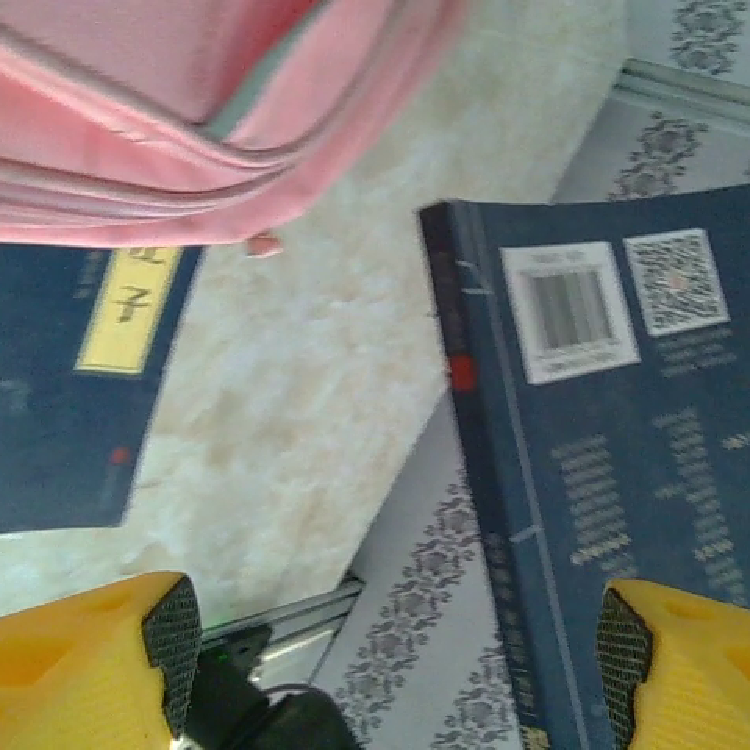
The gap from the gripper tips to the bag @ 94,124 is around 117 mm.
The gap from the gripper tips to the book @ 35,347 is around 205 mm.
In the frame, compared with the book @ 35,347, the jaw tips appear lower.
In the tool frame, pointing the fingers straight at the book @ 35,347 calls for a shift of 140 mm left and 21 mm down.
